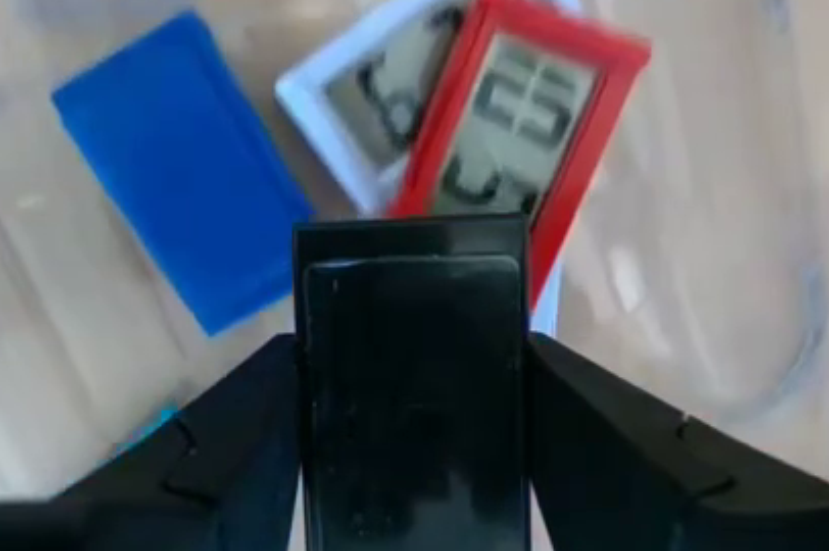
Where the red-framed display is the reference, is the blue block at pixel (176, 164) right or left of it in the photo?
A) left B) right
A) left
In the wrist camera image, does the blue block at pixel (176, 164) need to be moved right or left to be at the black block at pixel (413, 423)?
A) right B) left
A) right
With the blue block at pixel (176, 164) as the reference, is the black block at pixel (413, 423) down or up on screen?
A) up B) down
B) down
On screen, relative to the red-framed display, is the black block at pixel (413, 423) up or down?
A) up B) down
B) down
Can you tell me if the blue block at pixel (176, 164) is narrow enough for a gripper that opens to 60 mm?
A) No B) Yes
B) Yes
